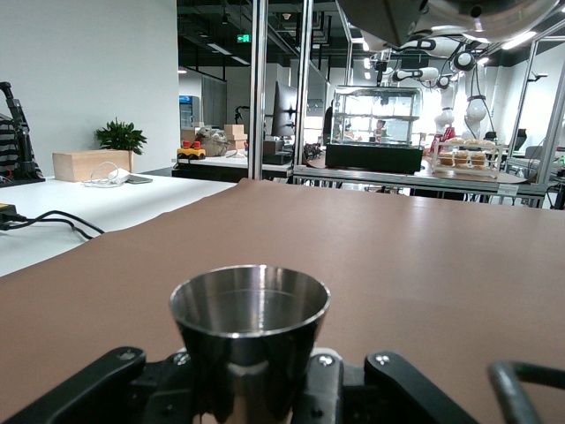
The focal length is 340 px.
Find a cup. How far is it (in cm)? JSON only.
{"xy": [250, 320], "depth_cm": 18.5}
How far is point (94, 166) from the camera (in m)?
1.20
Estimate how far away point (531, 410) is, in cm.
23.2
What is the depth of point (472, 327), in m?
0.38
